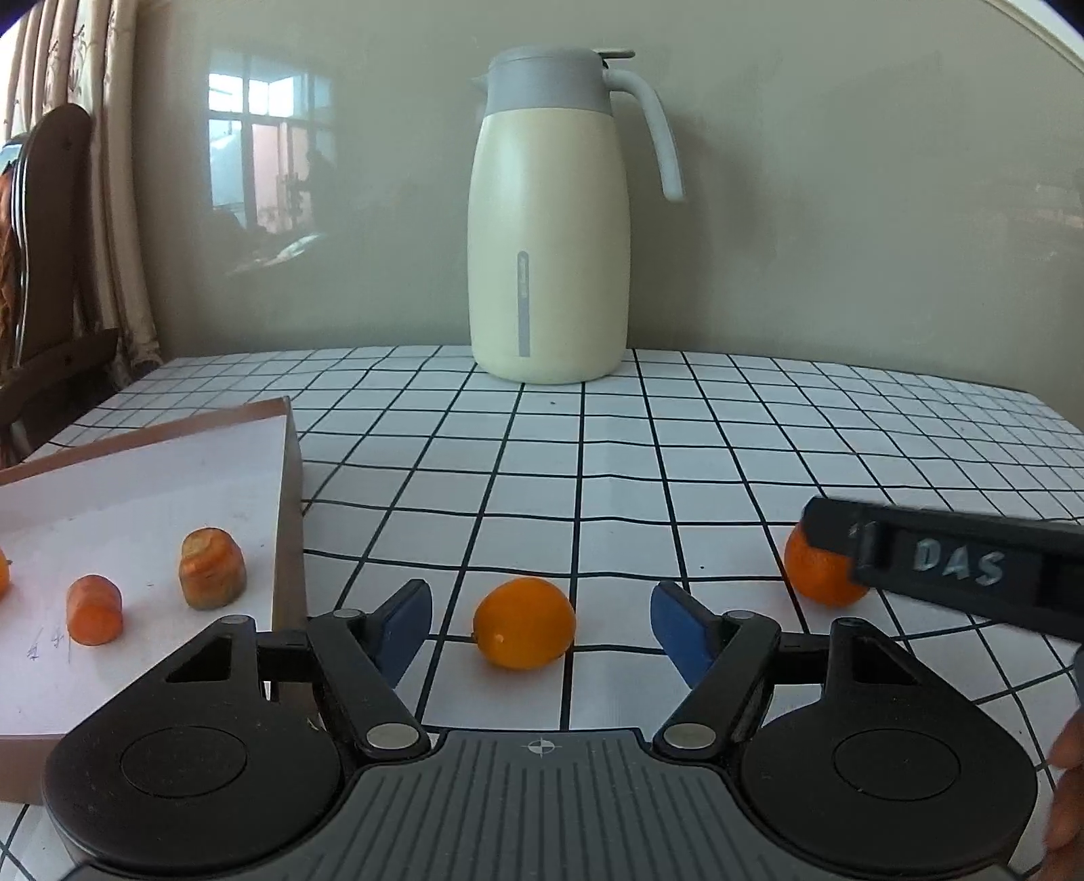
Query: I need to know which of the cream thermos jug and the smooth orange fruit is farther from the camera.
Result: The farther one is the cream thermos jug.
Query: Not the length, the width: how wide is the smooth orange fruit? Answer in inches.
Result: Probably around 1.3in.
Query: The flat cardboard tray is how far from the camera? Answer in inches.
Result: Roughly 9.2in.
